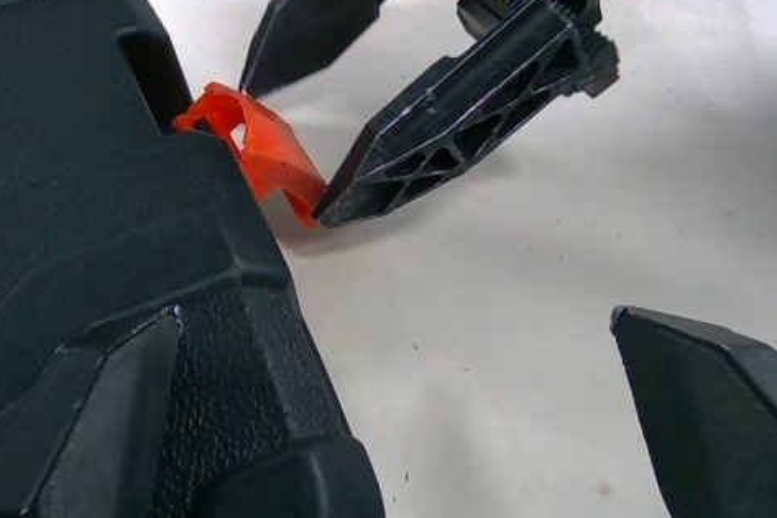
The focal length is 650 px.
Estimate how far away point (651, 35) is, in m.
0.247
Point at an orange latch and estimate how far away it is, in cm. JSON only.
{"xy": [271, 158], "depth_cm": 15.3}
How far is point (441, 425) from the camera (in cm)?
15.4
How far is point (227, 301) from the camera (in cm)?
10.7
